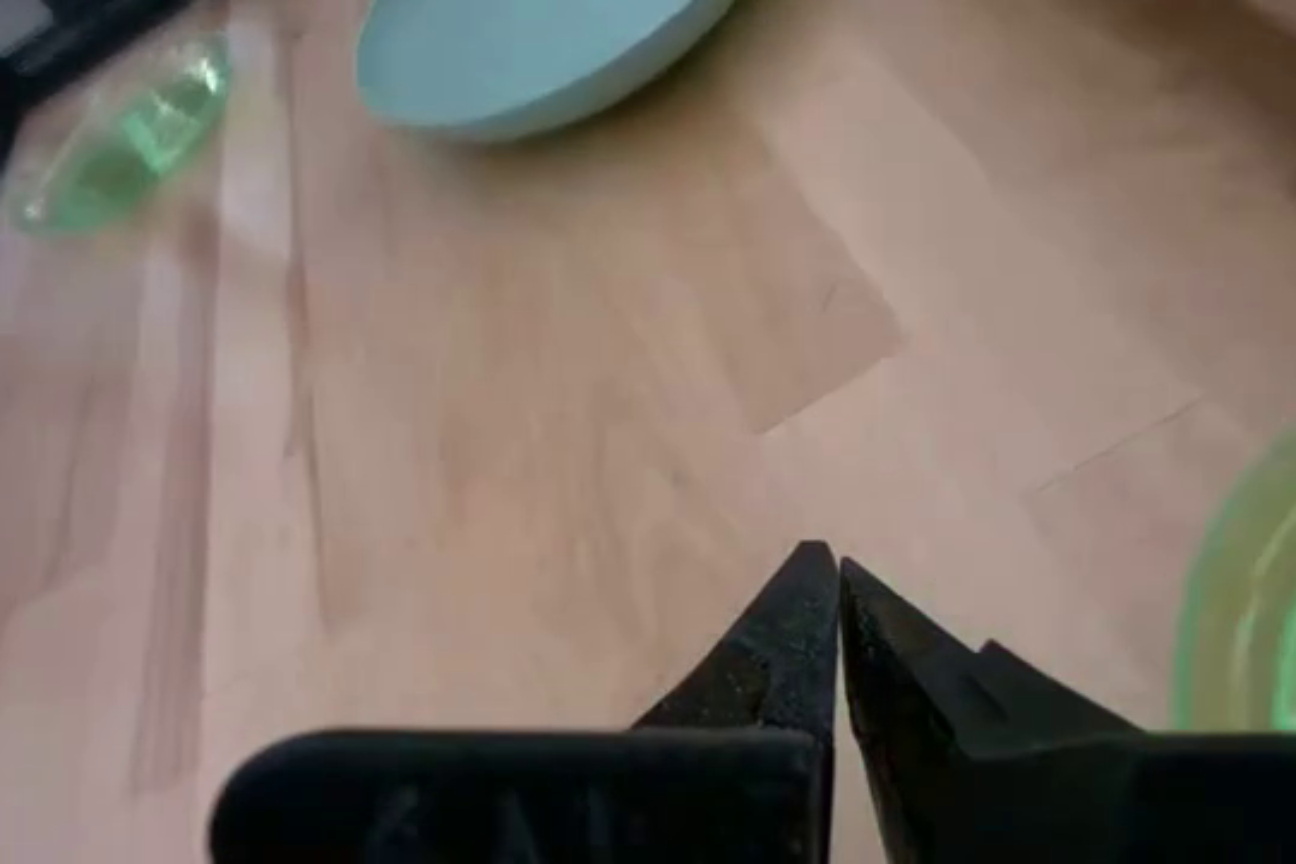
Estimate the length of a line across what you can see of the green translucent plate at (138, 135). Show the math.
Physical size ~ 15.4 cm
Edge pixels: (35, 231), (224, 43)
Size in pixels = sqrt((224 - 35)**2 + (231 - 43)**2) = 267 px
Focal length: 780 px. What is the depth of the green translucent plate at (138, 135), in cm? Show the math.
Depth = focal length * physical size / size in pixels = 780 * 15.4 / 267 = 45.0 cm
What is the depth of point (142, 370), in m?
0.332
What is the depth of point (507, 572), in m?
0.213
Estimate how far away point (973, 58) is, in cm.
24.1
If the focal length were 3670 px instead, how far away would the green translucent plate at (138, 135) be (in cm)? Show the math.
Depth = focal length * physical size / size in pixels = 3670 * 15.4 / 267 = 211.7 cm
